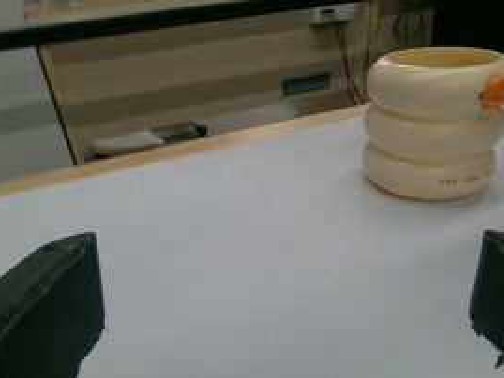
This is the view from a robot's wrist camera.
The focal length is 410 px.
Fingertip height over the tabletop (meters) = 0.099
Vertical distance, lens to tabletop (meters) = 0.167
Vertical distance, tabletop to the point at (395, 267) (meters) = 0.000
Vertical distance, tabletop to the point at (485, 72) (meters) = 0.096
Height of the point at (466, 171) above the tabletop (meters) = 0.027
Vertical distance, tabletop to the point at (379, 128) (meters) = 0.054
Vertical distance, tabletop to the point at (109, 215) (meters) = 0.000
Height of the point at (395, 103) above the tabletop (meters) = 0.075
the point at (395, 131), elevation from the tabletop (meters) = 0.055
